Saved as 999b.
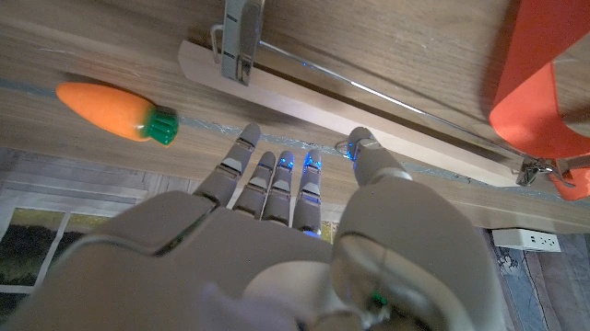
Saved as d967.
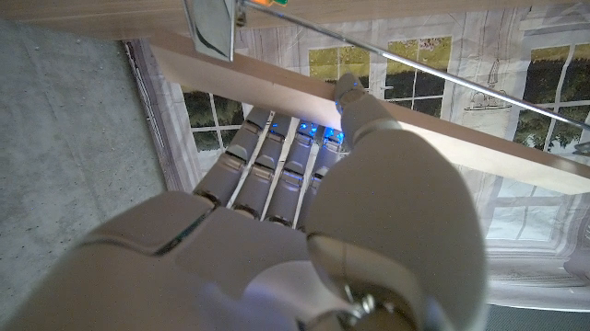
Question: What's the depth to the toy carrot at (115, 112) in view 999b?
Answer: Approx. 7.2 inches.

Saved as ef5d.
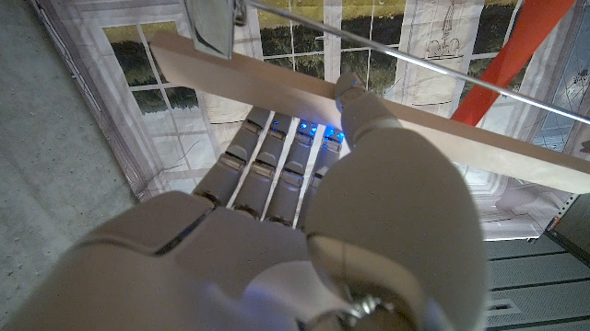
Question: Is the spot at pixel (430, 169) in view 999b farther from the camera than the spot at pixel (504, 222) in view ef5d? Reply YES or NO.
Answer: NO.

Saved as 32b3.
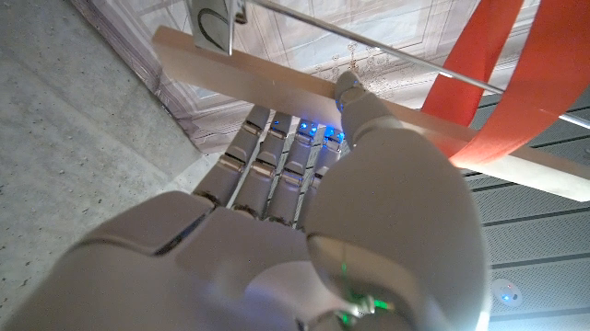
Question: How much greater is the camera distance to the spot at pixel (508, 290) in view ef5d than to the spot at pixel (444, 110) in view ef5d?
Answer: Approx. 30.7 inches.

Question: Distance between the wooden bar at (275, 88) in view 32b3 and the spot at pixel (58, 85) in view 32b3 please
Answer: Approx. 26.1 inches.

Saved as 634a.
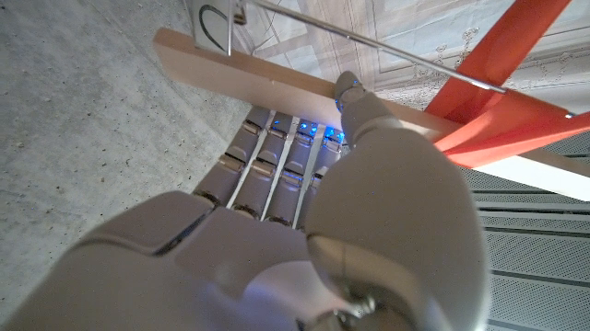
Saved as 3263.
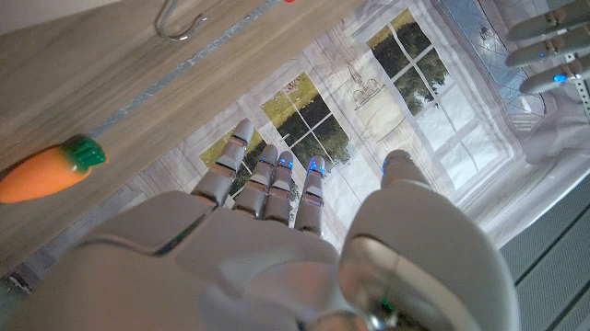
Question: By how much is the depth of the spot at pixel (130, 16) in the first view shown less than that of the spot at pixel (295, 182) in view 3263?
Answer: 16.9 inches.

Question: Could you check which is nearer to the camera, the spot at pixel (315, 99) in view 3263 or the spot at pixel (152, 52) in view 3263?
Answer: The spot at pixel (152, 52) in view 3263.

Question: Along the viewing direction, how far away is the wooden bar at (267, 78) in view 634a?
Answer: Approx. 4.8 inches.

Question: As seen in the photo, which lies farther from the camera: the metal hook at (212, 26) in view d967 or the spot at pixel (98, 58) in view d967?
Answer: The spot at pixel (98, 58) in view d967.

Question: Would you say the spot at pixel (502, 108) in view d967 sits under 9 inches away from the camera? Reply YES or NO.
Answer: NO.

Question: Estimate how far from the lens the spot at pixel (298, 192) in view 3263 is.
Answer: Approx. 22.1 inches.

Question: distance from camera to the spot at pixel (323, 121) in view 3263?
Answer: Approx. 22.0 inches.

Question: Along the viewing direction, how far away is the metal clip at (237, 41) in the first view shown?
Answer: Approx. 4.2 inches.

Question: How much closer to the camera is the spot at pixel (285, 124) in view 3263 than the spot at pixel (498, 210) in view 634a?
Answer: 20.9 inches.

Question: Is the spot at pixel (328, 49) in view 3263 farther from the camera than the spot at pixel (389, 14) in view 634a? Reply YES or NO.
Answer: YES.

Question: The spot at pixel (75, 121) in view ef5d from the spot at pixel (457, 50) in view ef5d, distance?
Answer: Approx. 40.2 inches.

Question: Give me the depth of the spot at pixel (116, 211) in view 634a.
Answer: Approx. 17.5 inches.

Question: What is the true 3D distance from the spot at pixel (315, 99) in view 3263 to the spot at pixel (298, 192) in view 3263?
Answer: Approx. 9.4 inches.

